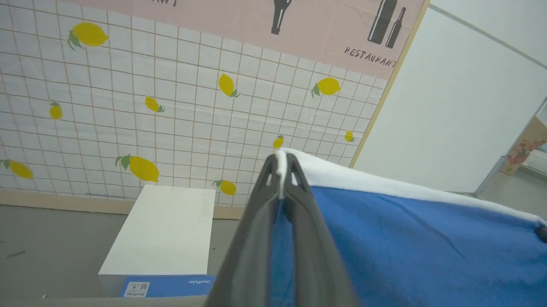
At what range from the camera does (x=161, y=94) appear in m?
0.519

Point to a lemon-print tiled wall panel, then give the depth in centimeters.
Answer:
[171, 107], 53.9 centimeters

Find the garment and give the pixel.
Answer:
(419, 247)

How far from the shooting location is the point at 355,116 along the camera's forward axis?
653 mm

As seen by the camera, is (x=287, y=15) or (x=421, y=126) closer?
(x=287, y=15)

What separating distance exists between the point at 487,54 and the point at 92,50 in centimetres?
138.2

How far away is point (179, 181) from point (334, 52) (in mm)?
594

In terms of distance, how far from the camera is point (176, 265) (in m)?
0.457

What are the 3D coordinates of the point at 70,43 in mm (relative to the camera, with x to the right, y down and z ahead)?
(-441, -220, 429)

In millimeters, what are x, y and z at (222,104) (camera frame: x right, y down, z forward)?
(-135, -109, 561)

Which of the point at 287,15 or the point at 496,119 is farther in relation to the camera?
the point at 496,119

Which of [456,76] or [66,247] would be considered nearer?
[66,247]

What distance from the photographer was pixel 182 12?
444mm

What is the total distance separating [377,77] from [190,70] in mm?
516

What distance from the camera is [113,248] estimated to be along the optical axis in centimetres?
45.4

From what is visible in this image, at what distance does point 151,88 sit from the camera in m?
0.507

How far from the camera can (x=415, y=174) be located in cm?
110.2

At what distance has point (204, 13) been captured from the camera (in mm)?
453

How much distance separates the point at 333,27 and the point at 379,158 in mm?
701

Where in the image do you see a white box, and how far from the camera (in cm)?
[162, 230], 52.4 cm
